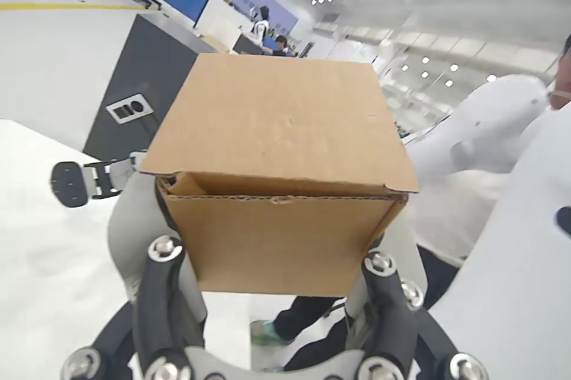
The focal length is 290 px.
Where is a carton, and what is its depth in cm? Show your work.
Pixel: (278, 160)
Edge pixels: (141, 171), (415, 180)
Size in the image = √((415 − 141)² + (180 − 171)²) = 274 px
Physical size ≈ 8.4 cm
Depth = focal length × physical size ÷ size in the image = 290 × 8.4 ÷ 274 = 8.9 cm
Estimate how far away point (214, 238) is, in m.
0.104
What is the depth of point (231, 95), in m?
0.112
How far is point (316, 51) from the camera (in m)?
7.439
